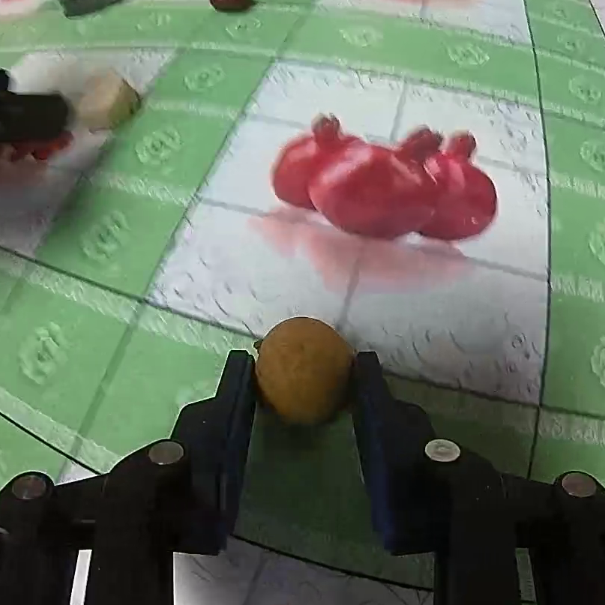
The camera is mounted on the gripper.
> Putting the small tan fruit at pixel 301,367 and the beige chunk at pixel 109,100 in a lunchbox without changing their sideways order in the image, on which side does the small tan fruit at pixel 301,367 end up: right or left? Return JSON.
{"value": "right"}
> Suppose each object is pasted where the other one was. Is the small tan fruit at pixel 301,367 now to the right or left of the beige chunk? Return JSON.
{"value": "left"}
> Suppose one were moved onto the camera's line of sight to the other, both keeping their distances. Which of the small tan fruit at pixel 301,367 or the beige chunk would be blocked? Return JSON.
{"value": "the beige chunk"}
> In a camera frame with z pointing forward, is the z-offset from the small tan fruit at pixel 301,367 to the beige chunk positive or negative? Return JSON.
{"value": "positive"}
